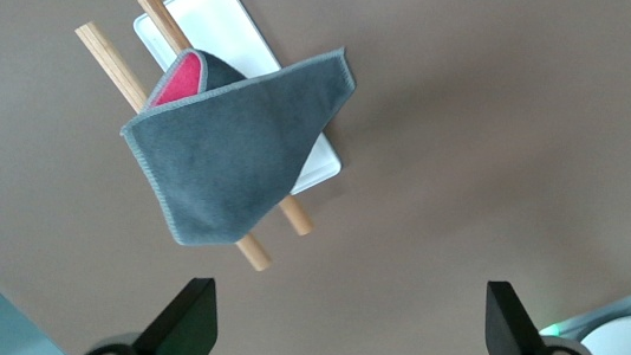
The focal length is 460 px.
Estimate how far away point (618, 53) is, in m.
0.474
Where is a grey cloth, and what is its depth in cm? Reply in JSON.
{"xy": [221, 153], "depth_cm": 37.0}
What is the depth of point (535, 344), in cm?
11.4
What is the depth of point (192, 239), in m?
0.376
